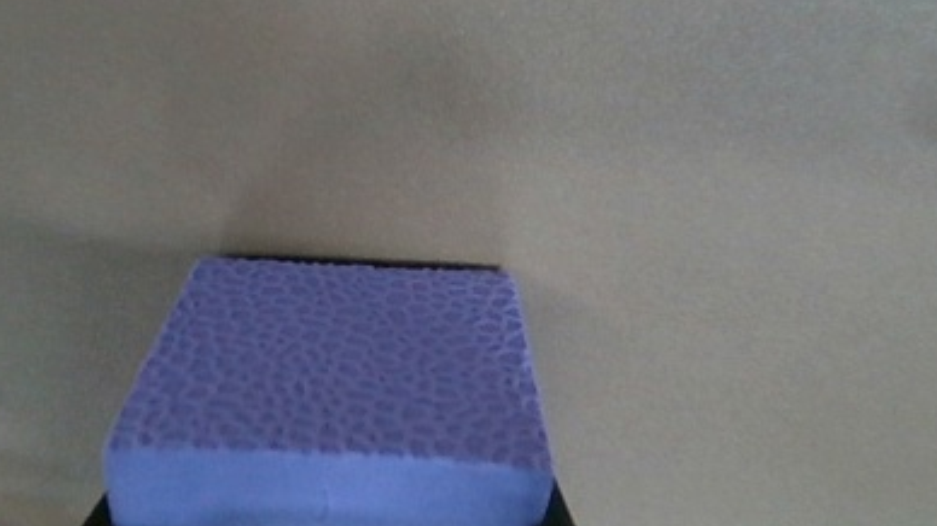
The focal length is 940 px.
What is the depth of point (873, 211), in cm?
17.4
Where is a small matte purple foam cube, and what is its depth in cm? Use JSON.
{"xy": [327, 459], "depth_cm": 11.9}
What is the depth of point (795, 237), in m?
0.176
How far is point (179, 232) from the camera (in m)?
0.179
